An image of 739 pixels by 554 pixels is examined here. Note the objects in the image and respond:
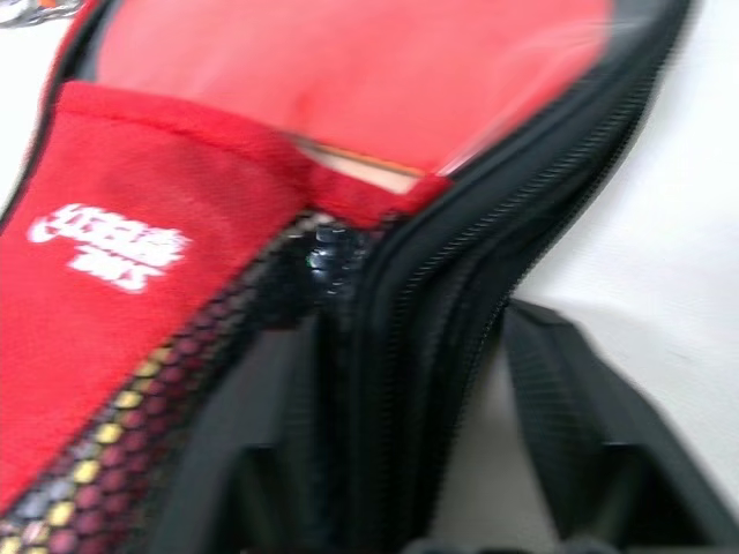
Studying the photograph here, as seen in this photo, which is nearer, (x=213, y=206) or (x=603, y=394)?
(x=603, y=394)

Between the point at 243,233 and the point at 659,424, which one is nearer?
the point at 659,424

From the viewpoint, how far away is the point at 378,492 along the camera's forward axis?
7.9 centimetres

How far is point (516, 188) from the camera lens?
0.293ft

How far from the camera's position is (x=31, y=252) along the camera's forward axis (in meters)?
0.099

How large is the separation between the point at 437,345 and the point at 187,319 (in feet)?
0.163

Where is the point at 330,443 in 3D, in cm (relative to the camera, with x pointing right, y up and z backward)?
(-0.6, -2.9, -7.9)

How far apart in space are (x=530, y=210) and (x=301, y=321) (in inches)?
1.96

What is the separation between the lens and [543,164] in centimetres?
9.3

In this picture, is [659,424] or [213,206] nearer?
[659,424]

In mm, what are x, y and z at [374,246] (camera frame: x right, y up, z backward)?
(2, 6, -87)

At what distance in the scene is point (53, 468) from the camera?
0.079 m

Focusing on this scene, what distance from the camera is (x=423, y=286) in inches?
3.38

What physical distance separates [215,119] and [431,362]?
0.077m

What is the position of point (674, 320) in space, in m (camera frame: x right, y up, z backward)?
(0.065, -0.009, -0.094)

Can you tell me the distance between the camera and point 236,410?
0.065m

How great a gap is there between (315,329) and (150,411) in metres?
0.035

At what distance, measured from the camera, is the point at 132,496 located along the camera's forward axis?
0.081 metres

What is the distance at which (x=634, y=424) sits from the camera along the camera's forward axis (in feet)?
0.199

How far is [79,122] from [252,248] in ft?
0.212
